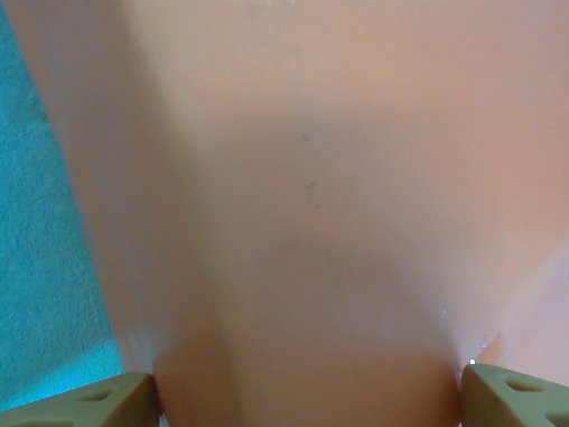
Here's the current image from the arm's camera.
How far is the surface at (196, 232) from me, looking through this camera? 3.2 in.
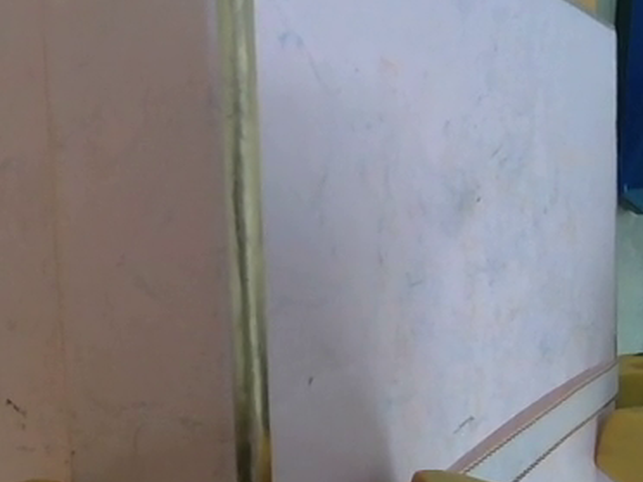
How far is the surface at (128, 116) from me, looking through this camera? 2.9 in.
